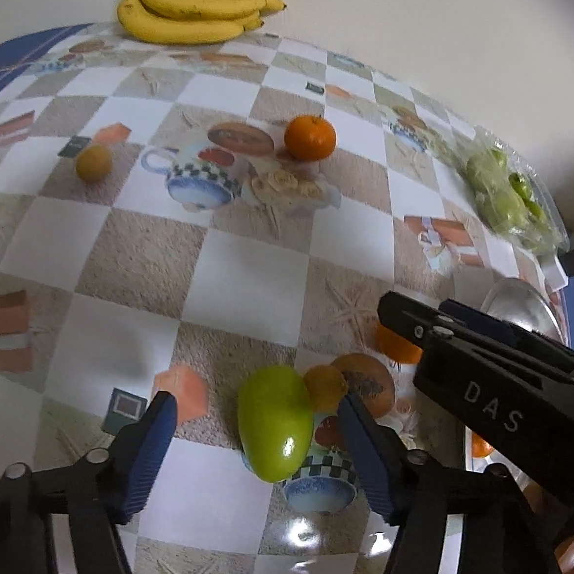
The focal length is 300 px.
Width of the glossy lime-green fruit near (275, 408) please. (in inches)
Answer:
1.4 inches
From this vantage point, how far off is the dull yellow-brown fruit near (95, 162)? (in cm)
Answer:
15.9 centimetres
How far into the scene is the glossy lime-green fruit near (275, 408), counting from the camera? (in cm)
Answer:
12.6 centimetres
